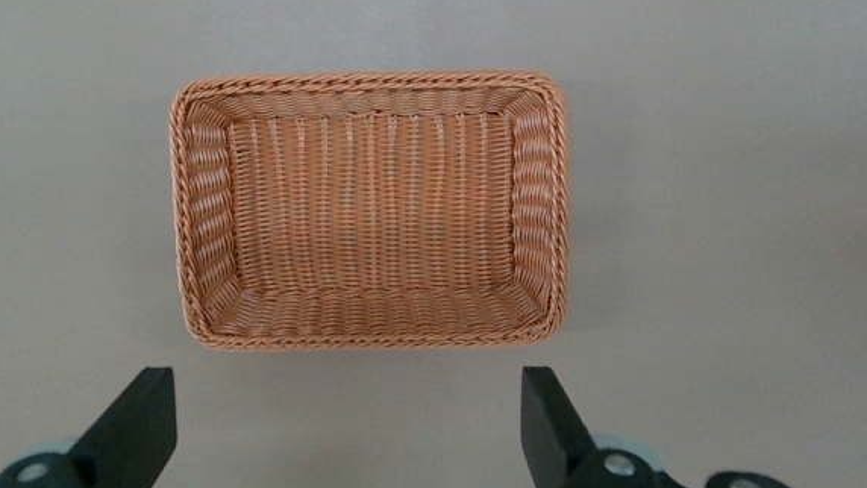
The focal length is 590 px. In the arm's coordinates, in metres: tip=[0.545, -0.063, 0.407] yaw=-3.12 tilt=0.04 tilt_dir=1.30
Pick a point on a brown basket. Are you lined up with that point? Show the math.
Brown basket: pixel (359, 208)
Spot straight below the gripper: (381, 169)
Gap right in the picture ≈ -0.022 m
Gap up in the picture ≈ -0.038 m
Picture right, in the arm's axes = (cos(yaw), sin(yaw)) = (cos(-3.12), sin(-3.12)) = (-1.000, -0.022)
Picture up, in the arm's axes = (-sin(yaw), cos(yaw)) = (0.022, -1.000)
Move = gap right × picture right + gap up × picture up = -0.022 × (-1.000, -0.022) + (-0.038) × (0.022, -1.000) = (0.021, 0.038) m
Goal = tip + move = (0.545, -0.063) + (0.021, 0.038) = (0.566, -0.025) m
Distance to move = √(0.021² + 0.038²) = 0.043 m
Lined up (within 0.02 m)? 0.043 ≥ 0.02, so no
